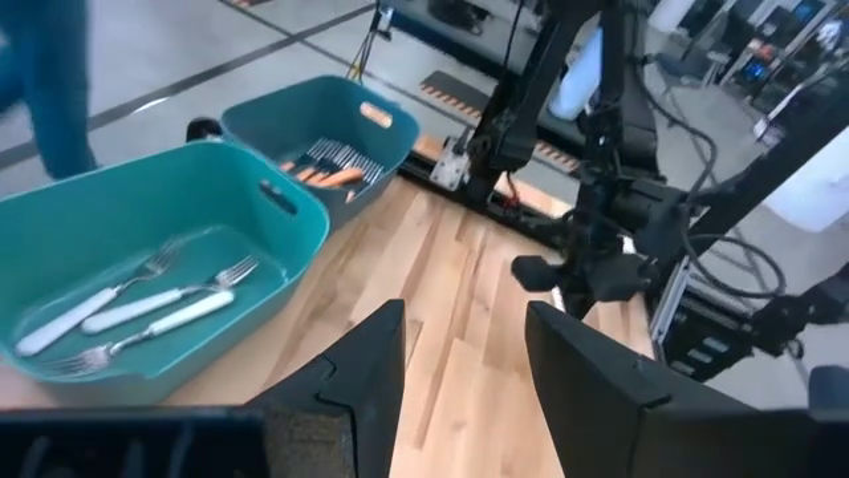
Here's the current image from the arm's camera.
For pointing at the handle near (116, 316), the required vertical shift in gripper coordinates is down.
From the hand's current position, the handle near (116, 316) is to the left.
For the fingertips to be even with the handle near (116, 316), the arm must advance 0.267 metres.
